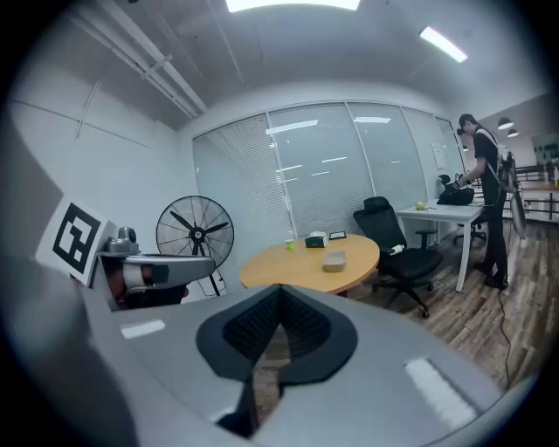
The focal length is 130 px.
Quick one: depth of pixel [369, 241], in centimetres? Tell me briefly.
The range from the camera to pixel [369, 241] is 84.2 cm.

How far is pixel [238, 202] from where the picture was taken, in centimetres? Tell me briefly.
The estimated depth of pixel [238, 202] from the camera is 151.9 cm.

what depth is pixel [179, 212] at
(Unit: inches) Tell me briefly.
In camera coordinates, pixel [179, 212] has a depth of 42.2 in.

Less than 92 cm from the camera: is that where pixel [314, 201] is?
no

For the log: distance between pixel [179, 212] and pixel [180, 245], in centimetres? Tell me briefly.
The Euclidean distance from pixel [179, 212] to pixel [180, 245] measures 31.8 cm.

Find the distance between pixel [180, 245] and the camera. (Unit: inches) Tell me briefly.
The z-distance from the camera to pixel [180, 245] is 42.5 in.

